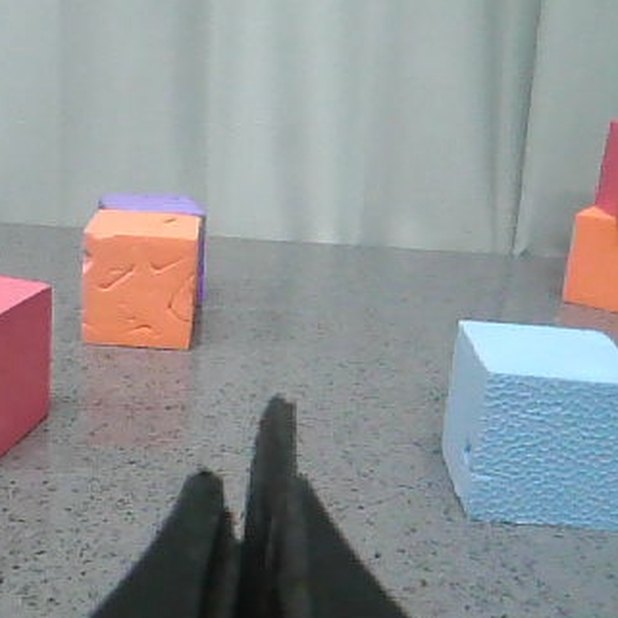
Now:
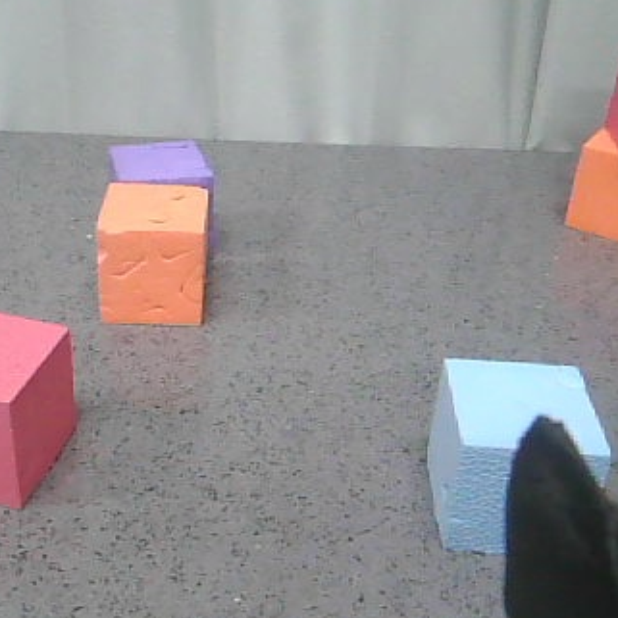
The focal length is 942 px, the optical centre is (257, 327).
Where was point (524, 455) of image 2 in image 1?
on the gripper
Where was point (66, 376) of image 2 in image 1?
[43, 343]
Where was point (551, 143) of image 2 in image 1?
[538, 248]
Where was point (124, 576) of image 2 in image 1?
[98, 528]
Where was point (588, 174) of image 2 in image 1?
[583, 243]
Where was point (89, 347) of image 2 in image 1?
[68, 359]
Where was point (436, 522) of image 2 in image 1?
[457, 496]
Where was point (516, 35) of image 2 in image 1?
[500, 140]
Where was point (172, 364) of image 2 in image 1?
[157, 374]
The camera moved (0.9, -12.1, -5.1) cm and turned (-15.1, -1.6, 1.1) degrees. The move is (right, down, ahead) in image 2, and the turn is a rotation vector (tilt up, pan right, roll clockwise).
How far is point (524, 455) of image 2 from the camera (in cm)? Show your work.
Same point in image 1: it moves with the camera, so can't triangulate
Estimated depth ≈ 11.1 cm
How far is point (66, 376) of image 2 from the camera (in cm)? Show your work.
Same point in image 1: (43, 343)
Lens distortion: small
Corrected for the turn = (43, 343) rotated by (15.1, 1.6, -1.1) degrees = (63, 95)
Shift in y = 95 - 376 = -281 px
Pixels from centre = 95 - 327 = -232 px
Depth = (focal length · move down - pixels from centre · move ahead) / shift = (942 · (-12.1) - (-232) · (-5.1)) / (-281) = (-11398.2 - 1183.2) / (-281) = -12581.4 / (-281) = 44.8 cm
